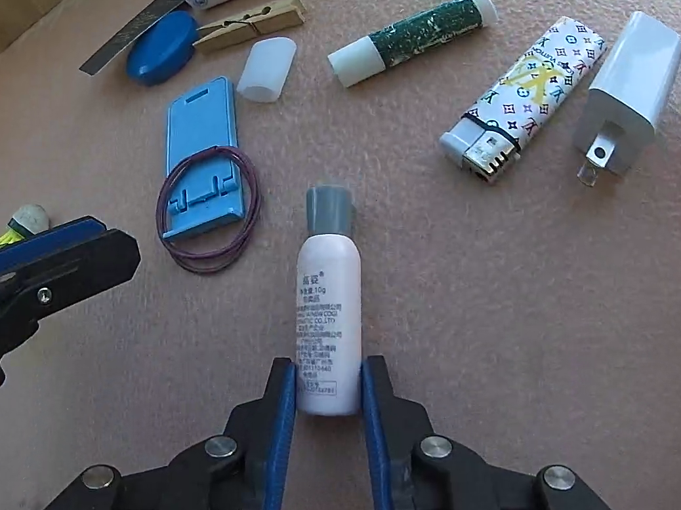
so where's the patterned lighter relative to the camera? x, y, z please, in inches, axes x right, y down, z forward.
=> [2.1, -1.7, 4.7]
